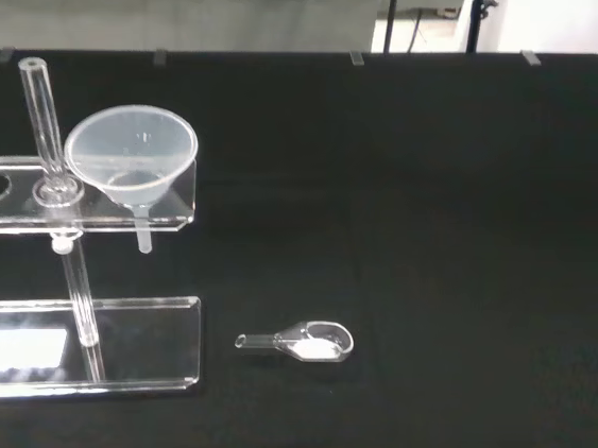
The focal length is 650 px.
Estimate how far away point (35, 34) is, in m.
1.456
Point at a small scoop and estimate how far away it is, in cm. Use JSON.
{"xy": [305, 343], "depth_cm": 59.1}
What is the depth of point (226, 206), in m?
0.745
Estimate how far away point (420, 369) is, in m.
0.587
